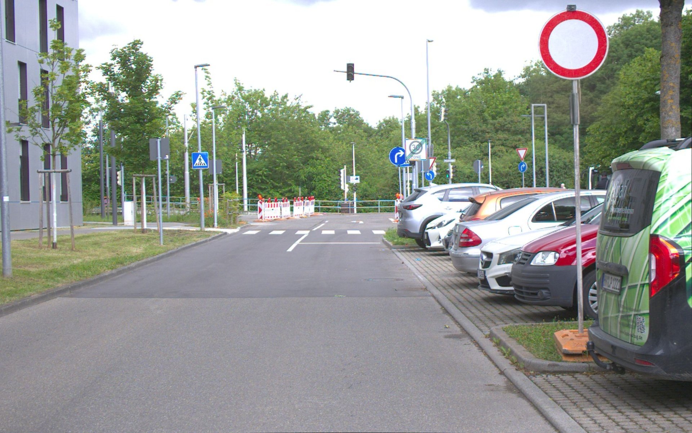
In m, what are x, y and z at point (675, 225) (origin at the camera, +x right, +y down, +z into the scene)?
(2.14, 0.09, 7.96)

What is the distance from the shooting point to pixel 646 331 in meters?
8.17

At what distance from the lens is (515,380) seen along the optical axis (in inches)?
402

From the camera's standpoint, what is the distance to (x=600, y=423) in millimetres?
8218

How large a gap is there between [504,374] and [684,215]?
3.15m

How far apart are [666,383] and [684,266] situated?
769 millimetres

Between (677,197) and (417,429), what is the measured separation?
2.28m

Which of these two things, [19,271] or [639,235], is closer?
[639,235]

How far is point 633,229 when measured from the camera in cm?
847

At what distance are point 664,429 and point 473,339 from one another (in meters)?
5.36

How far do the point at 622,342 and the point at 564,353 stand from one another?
2.14m

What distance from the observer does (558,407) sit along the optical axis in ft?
28.8

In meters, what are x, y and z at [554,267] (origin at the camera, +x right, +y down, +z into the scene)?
(2.31, 0.61, 13.56)

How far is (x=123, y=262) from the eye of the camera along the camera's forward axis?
24.9m

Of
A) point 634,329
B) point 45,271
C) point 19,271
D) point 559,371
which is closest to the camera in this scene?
point 634,329

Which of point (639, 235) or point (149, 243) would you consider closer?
point (639, 235)

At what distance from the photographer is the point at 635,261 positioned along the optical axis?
27.2 ft

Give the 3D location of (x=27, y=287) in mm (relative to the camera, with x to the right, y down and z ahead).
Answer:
(-4606, 1094, 18007)

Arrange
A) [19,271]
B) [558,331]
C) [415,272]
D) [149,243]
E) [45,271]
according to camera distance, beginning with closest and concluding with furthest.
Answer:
[558,331] → [19,271] → [45,271] → [415,272] → [149,243]

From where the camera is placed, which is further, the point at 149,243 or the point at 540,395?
the point at 149,243

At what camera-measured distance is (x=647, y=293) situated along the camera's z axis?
809 centimetres

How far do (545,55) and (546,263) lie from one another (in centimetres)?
389

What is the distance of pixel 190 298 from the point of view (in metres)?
18.3
